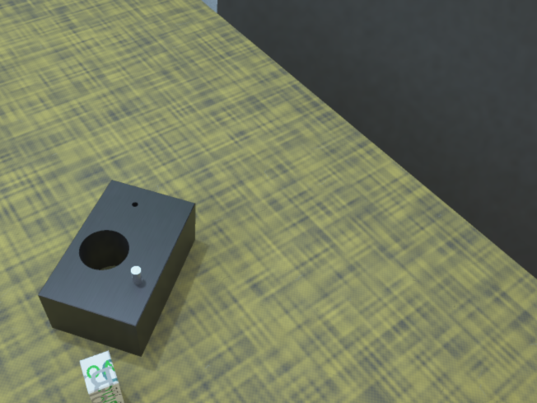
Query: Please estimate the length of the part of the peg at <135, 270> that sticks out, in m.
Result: 0.012
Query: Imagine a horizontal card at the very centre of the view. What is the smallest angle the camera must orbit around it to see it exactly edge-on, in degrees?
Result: 49
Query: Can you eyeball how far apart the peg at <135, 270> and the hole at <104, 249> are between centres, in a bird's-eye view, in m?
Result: 0.035
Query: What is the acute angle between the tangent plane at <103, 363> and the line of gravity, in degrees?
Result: 90
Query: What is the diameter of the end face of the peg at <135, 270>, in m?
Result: 0.006
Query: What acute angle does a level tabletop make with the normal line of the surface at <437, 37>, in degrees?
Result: 0
